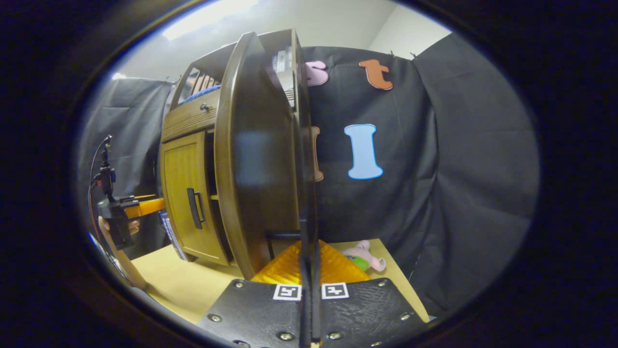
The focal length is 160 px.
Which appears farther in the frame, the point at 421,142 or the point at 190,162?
the point at 421,142

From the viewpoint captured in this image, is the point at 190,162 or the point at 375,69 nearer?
the point at 190,162

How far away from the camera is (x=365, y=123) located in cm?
74.8

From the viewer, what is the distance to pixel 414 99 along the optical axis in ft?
2.295

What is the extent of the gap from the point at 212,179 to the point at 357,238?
0.805 meters

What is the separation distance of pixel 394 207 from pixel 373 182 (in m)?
0.214

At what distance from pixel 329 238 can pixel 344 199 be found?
0.275 meters

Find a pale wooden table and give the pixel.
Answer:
(193,284)

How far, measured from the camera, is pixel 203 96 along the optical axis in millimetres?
373

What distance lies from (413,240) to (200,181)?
120.2 centimetres

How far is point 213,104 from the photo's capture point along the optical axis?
37.3 centimetres

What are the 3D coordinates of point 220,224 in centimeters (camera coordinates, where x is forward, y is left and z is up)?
(43.7, 29.9, -17.7)

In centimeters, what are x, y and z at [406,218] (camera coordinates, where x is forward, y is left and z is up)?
(77.9, -58.8, -28.0)

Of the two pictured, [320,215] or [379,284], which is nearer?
[379,284]

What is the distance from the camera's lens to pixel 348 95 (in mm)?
740

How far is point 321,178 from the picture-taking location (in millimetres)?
788

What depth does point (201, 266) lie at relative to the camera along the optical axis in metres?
0.480

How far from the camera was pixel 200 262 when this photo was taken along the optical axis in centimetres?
51.4
